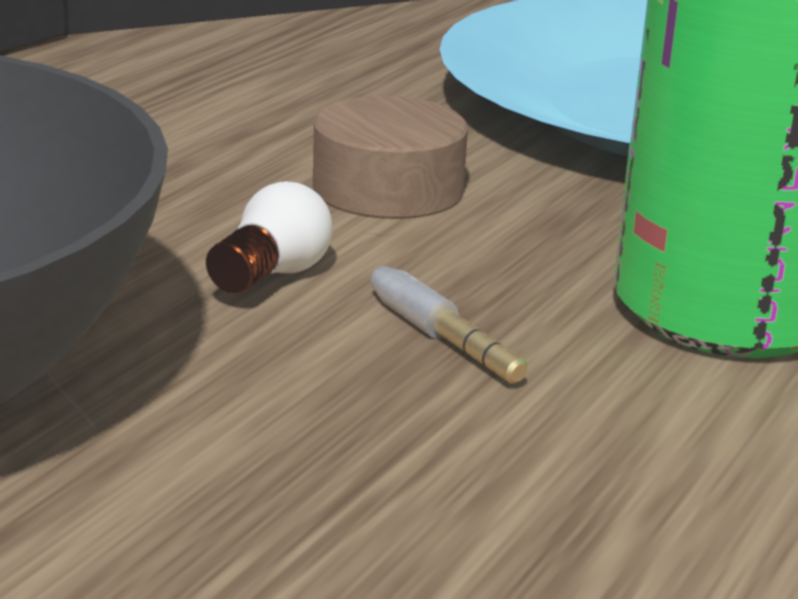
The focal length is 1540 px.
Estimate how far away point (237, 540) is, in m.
0.30
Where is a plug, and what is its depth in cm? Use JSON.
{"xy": [444, 321], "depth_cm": 36.9}
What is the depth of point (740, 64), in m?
0.34
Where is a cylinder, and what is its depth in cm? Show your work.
Position in the image: (389, 156)
Edges: (313, 155), (465, 158)
Size in pixels = √((465 − 313)² + (158 − 155)²) = 152 px
Real size ≈ 4.4 cm
Depth = focal length × real size ÷ size in pixels = 1540 × 4.4 ÷ 152 = 44.6 cm
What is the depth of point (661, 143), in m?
0.36
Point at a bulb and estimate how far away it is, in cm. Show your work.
Position in the image: (271, 238)
Edges: (252, 197), (279, 272)
Size in pixels = √((279 − 252)² + (272 − 197)²) = 80 px
Real size ≈ 2.1 cm
Depth = focal length × real size ÷ size in pixels = 1540 × 2.1 ÷ 80 = 40.4 cm
